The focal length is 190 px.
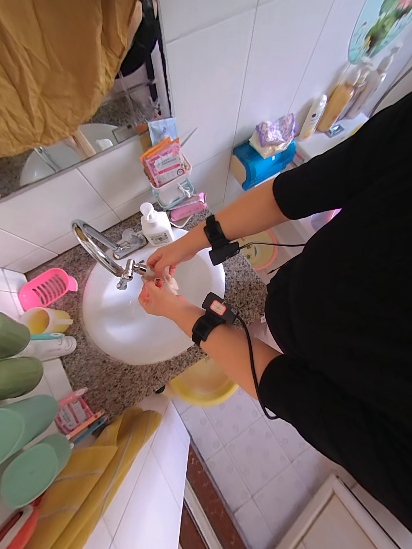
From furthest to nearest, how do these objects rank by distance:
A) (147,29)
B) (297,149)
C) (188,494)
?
(188,494), (297,149), (147,29)

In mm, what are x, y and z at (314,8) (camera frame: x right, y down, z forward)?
(274, -676, 478)

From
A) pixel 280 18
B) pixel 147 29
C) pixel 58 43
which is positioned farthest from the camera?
pixel 147 29

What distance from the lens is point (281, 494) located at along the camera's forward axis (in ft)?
3.648

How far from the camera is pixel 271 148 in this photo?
67.2 cm

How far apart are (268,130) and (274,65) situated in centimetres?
22.7

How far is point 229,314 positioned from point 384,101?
1542mm

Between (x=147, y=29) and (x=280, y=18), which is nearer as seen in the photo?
(x=280, y=18)

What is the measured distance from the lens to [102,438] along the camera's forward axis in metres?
0.532

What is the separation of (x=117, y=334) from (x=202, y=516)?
1.276 metres

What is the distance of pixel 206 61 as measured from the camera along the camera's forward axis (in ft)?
1.617

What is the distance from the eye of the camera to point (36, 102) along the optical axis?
0.315m

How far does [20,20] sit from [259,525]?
6.805ft

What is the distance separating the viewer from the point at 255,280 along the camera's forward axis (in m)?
0.671

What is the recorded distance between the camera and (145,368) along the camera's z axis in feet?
1.972

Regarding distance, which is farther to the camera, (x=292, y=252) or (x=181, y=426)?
(x=292, y=252)

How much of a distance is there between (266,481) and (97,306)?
1.411m

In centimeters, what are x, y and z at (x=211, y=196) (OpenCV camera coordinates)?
(2.7, -41.7, 100.3)

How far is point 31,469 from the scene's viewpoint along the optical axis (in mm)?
267

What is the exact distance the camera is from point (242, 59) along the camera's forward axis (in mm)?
506

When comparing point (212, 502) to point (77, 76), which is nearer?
point (77, 76)

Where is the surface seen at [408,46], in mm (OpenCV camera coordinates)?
(844, -951, 786)

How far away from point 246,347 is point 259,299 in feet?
1.110
